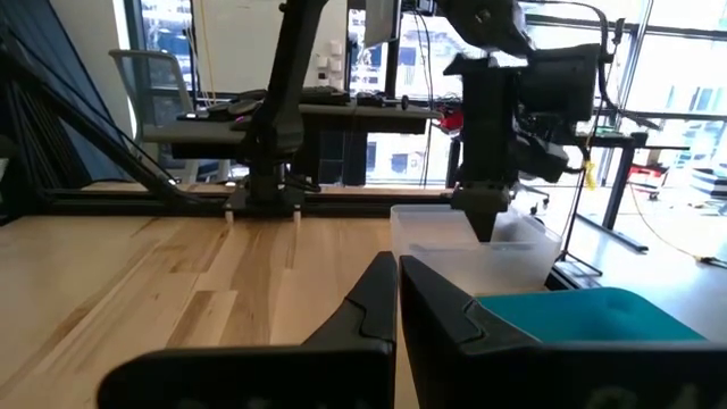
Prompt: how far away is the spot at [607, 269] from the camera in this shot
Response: About 2.422m

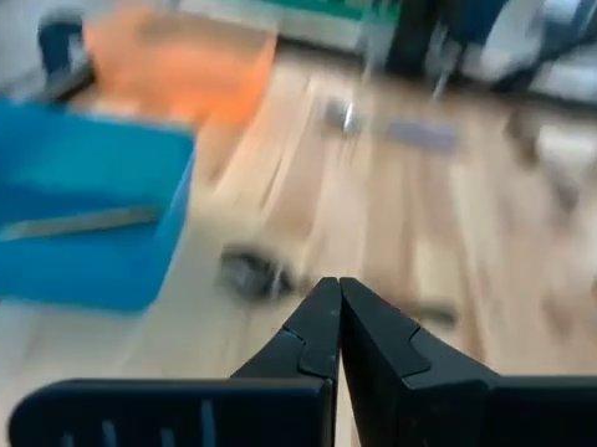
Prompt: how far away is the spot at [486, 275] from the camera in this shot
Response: About 0.325m

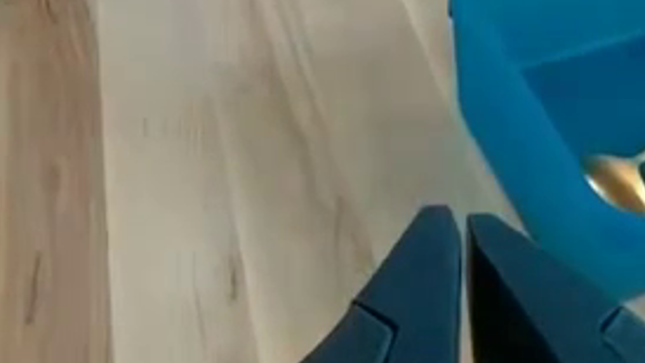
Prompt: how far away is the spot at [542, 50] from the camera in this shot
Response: About 0.312m

